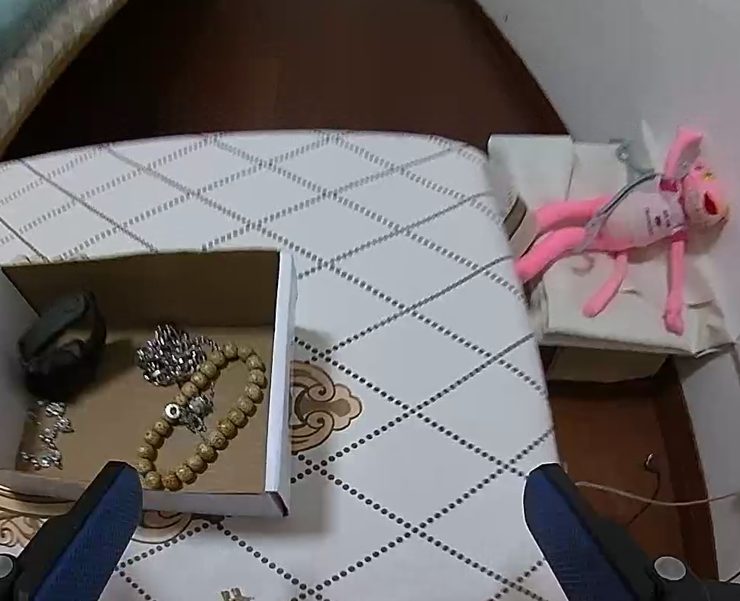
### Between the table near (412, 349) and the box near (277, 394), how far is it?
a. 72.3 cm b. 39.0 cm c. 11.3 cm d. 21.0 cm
c. 11.3 cm

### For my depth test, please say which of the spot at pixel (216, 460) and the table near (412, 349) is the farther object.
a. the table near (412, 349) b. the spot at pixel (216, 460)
a. the table near (412, 349)

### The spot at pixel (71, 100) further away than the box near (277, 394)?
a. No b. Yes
b. Yes

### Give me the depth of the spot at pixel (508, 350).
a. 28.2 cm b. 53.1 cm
a. 28.2 cm

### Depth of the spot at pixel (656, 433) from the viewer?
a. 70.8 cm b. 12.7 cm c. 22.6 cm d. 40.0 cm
a. 70.8 cm

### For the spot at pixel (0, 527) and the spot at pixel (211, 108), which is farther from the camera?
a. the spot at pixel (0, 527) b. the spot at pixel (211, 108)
b. the spot at pixel (211, 108)

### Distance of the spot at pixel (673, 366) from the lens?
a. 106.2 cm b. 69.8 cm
b. 69.8 cm

